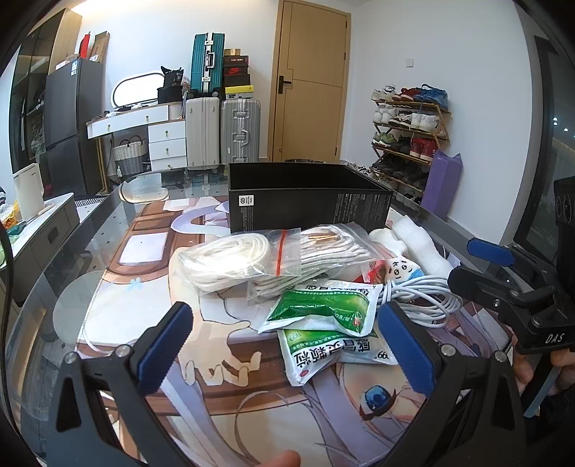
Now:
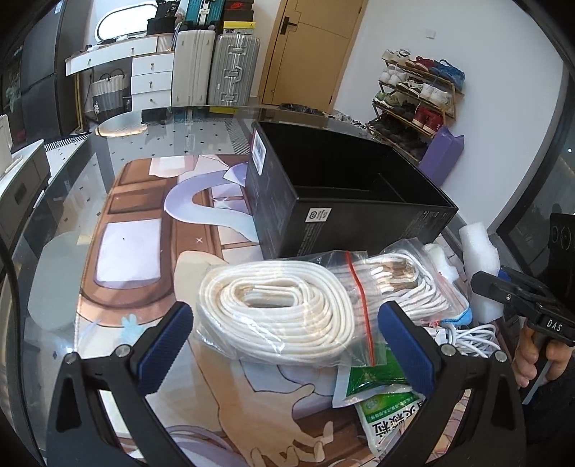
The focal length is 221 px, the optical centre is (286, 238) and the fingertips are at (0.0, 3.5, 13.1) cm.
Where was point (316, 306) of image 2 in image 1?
[243, 248]
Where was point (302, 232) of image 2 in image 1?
[240, 215]
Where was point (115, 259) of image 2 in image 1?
[133, 252]
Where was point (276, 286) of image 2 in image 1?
[224, 245]
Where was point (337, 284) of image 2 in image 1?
[261, 238]
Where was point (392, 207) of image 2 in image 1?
[314, 191]
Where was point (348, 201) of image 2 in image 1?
[271, 189]
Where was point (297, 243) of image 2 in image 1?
[240, 224]
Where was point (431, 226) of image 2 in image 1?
[366, 210]
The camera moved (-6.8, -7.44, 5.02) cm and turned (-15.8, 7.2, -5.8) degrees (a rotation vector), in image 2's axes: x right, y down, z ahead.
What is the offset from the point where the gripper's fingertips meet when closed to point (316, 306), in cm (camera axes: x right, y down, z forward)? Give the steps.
Same point in image 1: (243, 248)
Lens distortion: small
Without the rotation = (243, 248) rotated by (15.8, -7.2, 5.8) degrees = (214, 179)
Parallax in y = 179 - 306 = -127 px
Pixels from centre = 179 - 238 = -59 px
Depth = (focal length · move down - pixels from centre · move ahead) / parallax = (221 · (-7.44) - (-59) · 5.02) / (-127) = (-1644.24 - (-296.18)) / (-127) = -1348.06 / (-127) = 10.6 cm
Right of the camera ≈ 1.5 cm
Down from the camera ≈ 3.4 cm
From the fingertips = (right, down, depth) - fingertips = (1.5, 3.4, 10.6) - (0.0, 3.5, 13.1) = (1.5, -0.1, -2.5) cm
Is that point where the fingertips would close? yes
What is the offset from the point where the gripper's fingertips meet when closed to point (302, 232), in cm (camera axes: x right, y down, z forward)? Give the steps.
Same point in image 1: (240, 215)
Lens distortion: small
Without the rotation = (240, 215) rotated by (15.8, -7.2, 5.8) degrees = (211, 141)
Parallax in x = 211 - 302 = -91 px
Pixels from centre = 211 - 286 = -75 px
Depth = (focal length · move right - pixels from centre · move ahead) / parallax = (221 · (-6.8) - (-75) · 5.02) / (-91) = (-1502.8 - (-376.5)) / (-91) = -1126.3 / (-91) = 12.4 cm
Right of the camera = (x - centre x) · depth / focal length = (302 - 286) · 12.4 / 221 = 0.9 cm
Down from the camera = (y - centre y) · depth / focal length = (232 - 238) · 12.4 / 221 = -0.3 cm
From the fingertips = (right, down, depth) - fingertips = (0.9, -0.3, 12.4) - (0.0, 3.5, 13.1) = (0.9, -3.8, -0.7) cm
Is that point where the fingertips would close? no
